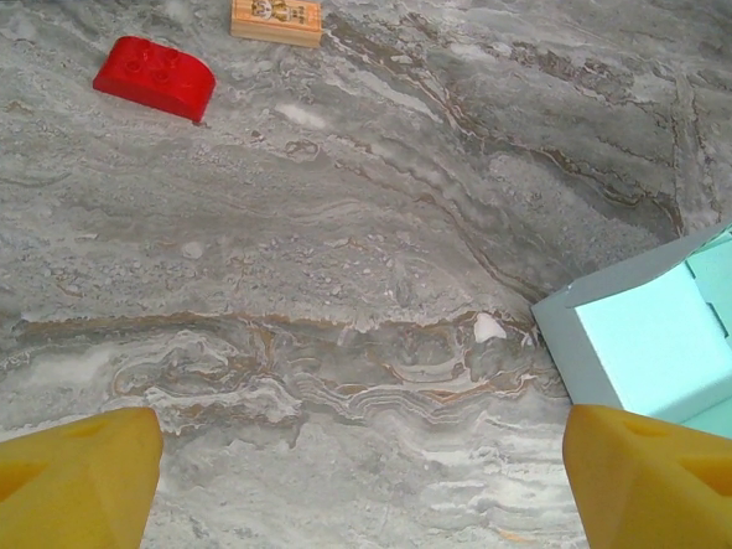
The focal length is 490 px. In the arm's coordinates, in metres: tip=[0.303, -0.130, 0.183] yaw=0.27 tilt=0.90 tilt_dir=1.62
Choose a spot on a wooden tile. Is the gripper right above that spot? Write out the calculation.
Wooden tile: pixel (276, 19)
Where the gripper would land: (270, 456)
Gap right in the image ≈ -0.019 m
Gap up in the image ≈ 0.268 m
Image right, in the arm's axes = (cos(yaw), sin(yaw)) = (cos(0.27), sin(0.27)) = (0.964, 0.267)
Image up, in the arm's axes = (-sin(yaw), cos(yaw)) = (-0.267, 0.964)
Move = gap right × image right + gap up × image up = -0.019 × (0.964, 0.267) + 0.268 × (-0.267, 0.964) = (-0.090, 0.253) m
Goal = tip + move = (0.303, -0.130) + (-0.090, 0.253) = (0.213, 0.123) m
Distance to move = √((-0.090)² + 0.253²) = 0.269 m
Lined up (within 0.02 m)? 0.269 ≥ 0.02, so no
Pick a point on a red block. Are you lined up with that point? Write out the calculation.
Red block: pixel (154, 74)
Where the gripper would land: (270, 456)
Gap right in the image ≈ -0.084 m
Gap up in the image ≈ 0.199 m
Image right, in the arm's axes = (cos(yaw), sin(yaw)) = (cos(0.27), sin(0.27)) = (0.964, 0.267)
Image up, in the arm's axes = (-sin(yaw), cos(yaw)) = (-0.267, 0.964)
Move = gap right × image right + gap up × image up = -0.084 × (0.964, 0.267) + 0.199 × (-0.267, 0.964) = (-0.134, 0.169) m
Goal = tip + move = (0.303, -0.130) + (-0.134, 0.169) = (0.169, 0.039) m
Distance to move = √((-0.134)² + 0.169²) = 0.216 m
Lined up (within 0.02 m)? 0.216 ≥ 0.02, so no
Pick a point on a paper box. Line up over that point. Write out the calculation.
Paper box: pixel (658, 347)
Where the gripper would land: (270, 456)
Gap right in the image ≈ 0.255 m
Gap up in the image ≈ 0.070 m
Image right, in the arm's axes = (cos(yaw), sin(yaw)) = (cos(0.27), sin(0.27)) = (0.964, 0.267)
Image up, in the arm's axes = (-sin(yaw), cos(yaw)) = (-0.267, 0.964)
Move = gap right × image right + gap up × image up = 0.255 × (0.964, 0.267) + 0.070 × (-0.267, 0.964) = (0.227, 0.136) m
Goal = tip + move = (0.303, -0.130) + (0.227, 0.136) = (0.530, 0.006) m
Distance to move = √(0.227² + 0.136²) = 0.265 m
Lined up already (within 0.02 m)? 0.265 ≥ 0.02, so no
